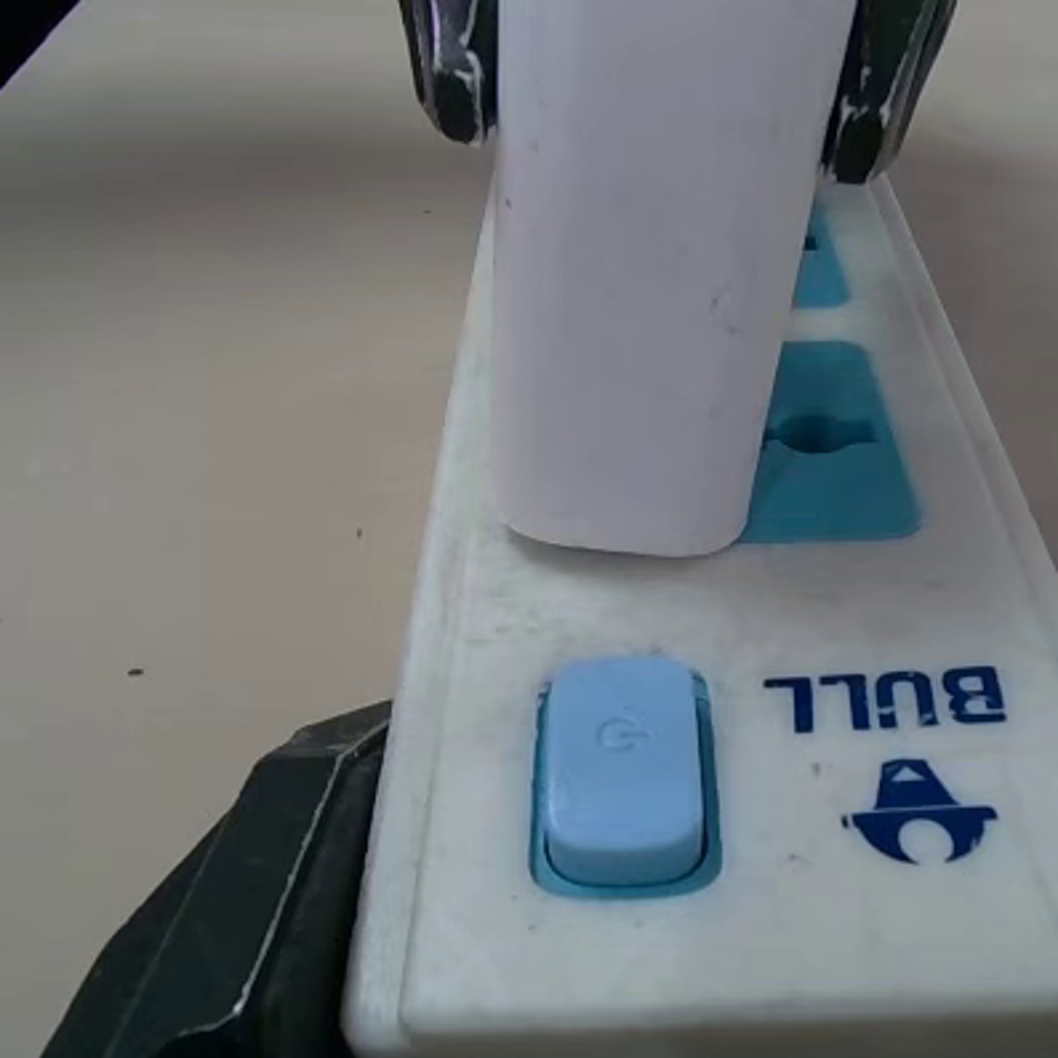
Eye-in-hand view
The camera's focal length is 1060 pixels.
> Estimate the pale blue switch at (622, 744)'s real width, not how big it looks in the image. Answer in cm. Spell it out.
One centimetre
